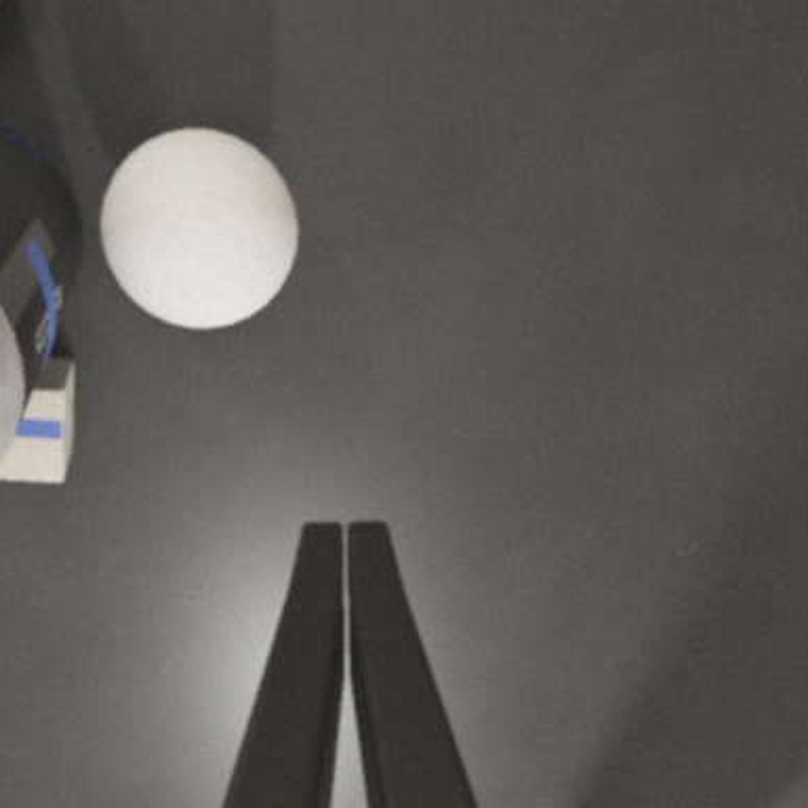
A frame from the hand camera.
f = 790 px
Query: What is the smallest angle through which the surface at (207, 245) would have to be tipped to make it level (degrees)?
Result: 9
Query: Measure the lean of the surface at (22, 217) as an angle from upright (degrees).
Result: 0
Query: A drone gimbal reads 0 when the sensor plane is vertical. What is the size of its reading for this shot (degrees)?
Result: 59
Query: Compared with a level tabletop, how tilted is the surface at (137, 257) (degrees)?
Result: 38
